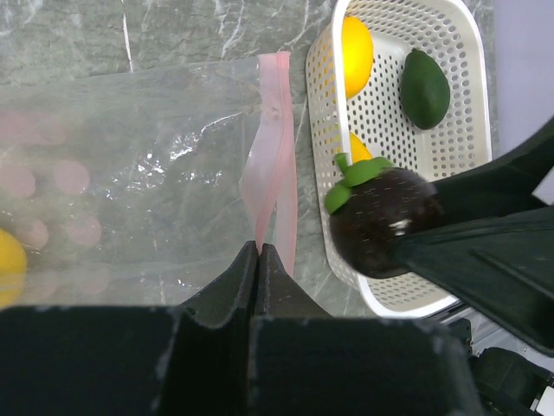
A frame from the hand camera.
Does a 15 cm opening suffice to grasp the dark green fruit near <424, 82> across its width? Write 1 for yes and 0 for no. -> 1
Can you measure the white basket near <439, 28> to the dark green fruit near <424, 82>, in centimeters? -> 7.3 cm
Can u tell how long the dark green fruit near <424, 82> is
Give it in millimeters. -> 97 mm
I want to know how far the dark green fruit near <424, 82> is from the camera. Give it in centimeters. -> 41.9 cm
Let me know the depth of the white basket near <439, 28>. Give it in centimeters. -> 42.1 cm
